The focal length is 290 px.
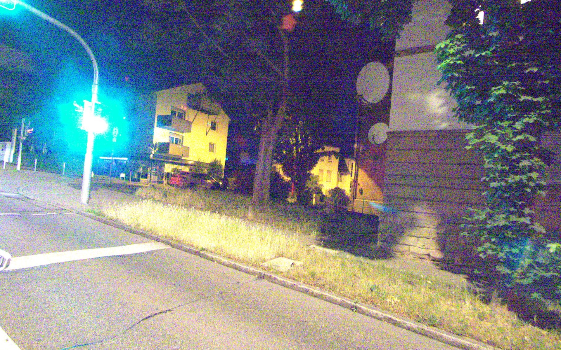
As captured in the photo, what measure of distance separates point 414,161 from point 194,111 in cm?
3049

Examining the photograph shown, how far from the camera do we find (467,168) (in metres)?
6.43

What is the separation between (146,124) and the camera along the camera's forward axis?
29873mm

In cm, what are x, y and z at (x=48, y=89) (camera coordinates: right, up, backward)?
(-1829, 705, -2256)

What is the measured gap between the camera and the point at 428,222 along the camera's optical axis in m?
6.70

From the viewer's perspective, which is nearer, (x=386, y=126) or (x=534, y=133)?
(x=534, y=133)

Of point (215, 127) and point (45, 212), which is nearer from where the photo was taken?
point (45, 212)

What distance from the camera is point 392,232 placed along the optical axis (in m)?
7.14

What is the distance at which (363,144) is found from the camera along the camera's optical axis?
2211 centimetres

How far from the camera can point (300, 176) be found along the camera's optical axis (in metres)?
22.3

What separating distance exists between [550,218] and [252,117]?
19535mm

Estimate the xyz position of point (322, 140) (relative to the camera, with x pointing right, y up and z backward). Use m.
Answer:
(3.07, 3.10, -21.63)

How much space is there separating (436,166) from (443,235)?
155cm

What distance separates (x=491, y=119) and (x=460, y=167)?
9.15 ft

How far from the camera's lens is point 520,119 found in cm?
395

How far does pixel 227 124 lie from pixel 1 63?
22470 mm

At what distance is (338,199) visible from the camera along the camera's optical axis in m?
14.2

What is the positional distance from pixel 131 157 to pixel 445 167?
30.7 m

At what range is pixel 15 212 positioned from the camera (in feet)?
23.2

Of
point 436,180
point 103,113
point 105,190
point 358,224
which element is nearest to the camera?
point 436,180

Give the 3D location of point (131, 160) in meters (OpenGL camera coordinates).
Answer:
(-16.33, 2.30, -31.30)

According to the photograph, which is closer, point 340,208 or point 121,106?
point 340,208

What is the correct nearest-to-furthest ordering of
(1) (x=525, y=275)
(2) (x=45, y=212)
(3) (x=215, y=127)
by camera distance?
1. (1) (x=525, y=275)
2. (2) (x=45, y=212)
3. (3) (x=215, y=127)
